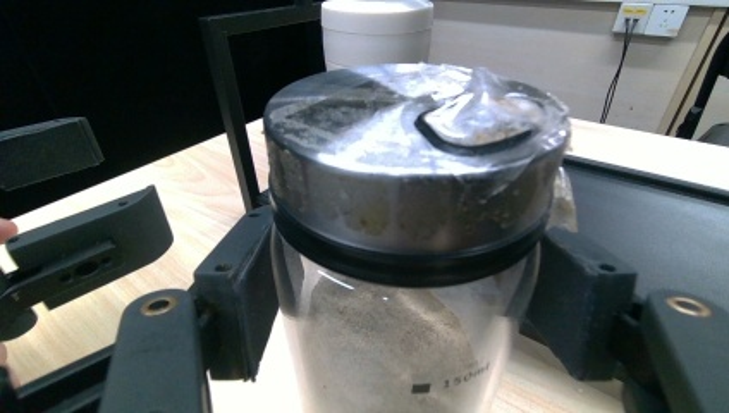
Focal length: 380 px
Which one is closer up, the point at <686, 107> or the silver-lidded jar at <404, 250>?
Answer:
Going with the silver-lidded jar at <404, 250>.
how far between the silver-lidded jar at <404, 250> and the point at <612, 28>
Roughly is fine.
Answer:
Estimated: 1.60 m.
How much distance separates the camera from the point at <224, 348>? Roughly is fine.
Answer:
Roughly 0.07 m.
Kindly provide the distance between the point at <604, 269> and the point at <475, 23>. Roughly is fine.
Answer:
Close to 1.69 m.
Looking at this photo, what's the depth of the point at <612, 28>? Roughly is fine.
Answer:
1.27 m or so.
